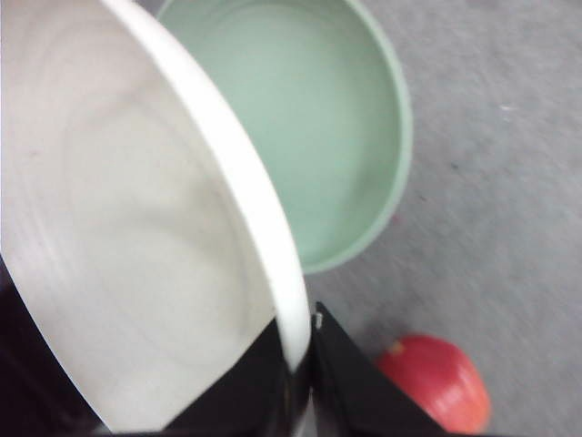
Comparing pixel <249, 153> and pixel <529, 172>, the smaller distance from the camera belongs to pixel <249, 153>.
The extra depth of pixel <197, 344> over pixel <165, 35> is 9.0cm.
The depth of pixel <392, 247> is 37.6cm.
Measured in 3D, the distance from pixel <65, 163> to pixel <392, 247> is 27.5cm.
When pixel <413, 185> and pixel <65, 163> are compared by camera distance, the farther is pixel <413, 185>.
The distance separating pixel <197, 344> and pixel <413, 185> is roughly 28.6cm.
